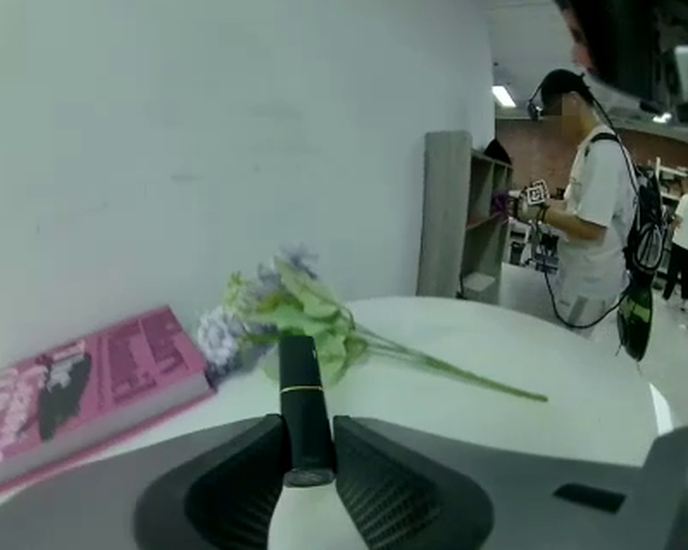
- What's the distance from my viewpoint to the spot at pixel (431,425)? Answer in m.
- 0.176 m.
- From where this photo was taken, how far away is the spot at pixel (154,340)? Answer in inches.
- Estimated at 8.3 in.
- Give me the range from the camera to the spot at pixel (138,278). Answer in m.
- Approximately 0.263 m.
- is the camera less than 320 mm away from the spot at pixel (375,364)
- yes
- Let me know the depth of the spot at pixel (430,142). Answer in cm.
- Approximately 71.3 cm.
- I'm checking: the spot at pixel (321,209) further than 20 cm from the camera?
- yes
